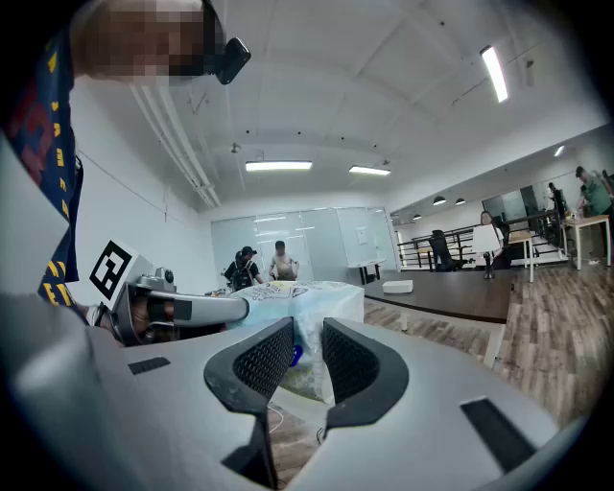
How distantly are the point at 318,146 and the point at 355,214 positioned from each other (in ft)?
7.22

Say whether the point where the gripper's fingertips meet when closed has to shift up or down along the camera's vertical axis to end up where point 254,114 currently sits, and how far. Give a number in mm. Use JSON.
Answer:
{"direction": "up", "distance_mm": 2351}

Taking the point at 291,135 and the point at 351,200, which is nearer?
the point at 291,135

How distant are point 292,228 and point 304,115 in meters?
2.45

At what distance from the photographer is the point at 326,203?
3.91 m

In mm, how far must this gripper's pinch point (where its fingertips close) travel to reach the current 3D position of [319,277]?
3563

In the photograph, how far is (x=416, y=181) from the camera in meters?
3.52

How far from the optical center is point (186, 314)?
10.7 cm

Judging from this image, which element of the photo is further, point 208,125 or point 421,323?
point 208,125

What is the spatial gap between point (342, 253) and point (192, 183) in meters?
3.66

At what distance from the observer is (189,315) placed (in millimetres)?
108

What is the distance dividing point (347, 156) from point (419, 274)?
3.36m

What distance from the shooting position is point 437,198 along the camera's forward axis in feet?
13.51

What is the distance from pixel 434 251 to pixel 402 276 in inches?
68.37

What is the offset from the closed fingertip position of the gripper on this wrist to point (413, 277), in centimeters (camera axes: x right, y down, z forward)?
(104.8, 26.3, 113.3)

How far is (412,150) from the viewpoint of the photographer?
3272 mm

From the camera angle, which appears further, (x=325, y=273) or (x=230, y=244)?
(x=325, y=273)

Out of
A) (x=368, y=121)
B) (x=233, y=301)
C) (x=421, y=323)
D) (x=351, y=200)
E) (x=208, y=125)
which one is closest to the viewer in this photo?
(x=233, y=301)

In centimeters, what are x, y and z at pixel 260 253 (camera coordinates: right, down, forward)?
(-107.8, 17.8, 319.1)

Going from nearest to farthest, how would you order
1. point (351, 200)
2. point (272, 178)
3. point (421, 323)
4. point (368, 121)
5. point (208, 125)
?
1. point (421, 323)
2. point (208, 125)
3. point (368, 121)
4. point (272, 178)
5. point (351, 200)

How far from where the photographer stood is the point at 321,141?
286.5 centimetres

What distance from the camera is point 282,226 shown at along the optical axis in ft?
11.26

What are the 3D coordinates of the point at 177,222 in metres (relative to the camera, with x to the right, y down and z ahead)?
(-2.201, -0.385, 1.933)

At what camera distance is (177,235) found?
1.90 meters

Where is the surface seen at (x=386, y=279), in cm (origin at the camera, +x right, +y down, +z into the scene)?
(84.8, 36.7, 144.4)

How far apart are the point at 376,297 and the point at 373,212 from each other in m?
4.11

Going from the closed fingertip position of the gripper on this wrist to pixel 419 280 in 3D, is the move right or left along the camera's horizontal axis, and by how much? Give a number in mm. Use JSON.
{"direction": "right", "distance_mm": 1010}
